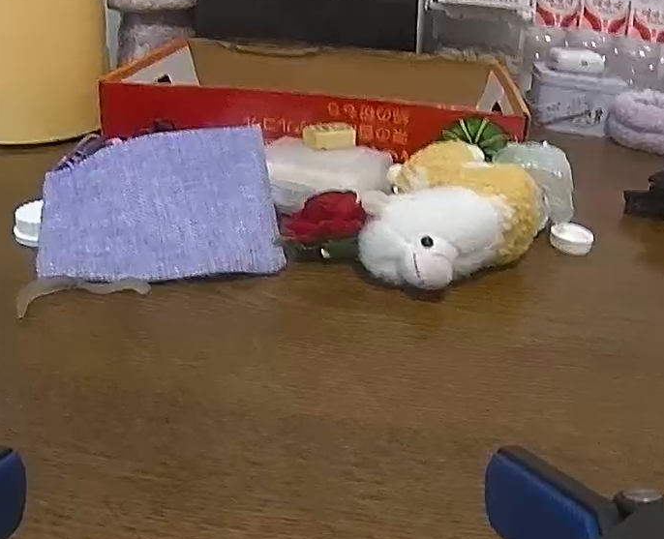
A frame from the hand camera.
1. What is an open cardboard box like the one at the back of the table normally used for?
It is normally used for holding, storing or carrying things.
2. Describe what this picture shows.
A wooden table holds a white and yellow plush animal, a purple cloth item, a red flower, white caps and other small things in front of an open red cardboard box.
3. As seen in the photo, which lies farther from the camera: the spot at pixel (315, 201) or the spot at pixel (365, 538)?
the spot at pixel (315, 201)
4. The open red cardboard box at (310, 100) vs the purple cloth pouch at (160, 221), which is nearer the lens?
the purple cloth pouch
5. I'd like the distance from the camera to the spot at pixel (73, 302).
approximately 36.2 cm
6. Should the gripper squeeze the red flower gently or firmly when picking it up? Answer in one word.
Gently
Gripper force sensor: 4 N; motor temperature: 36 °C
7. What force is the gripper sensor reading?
The gripper force sensor is reading 4 N.
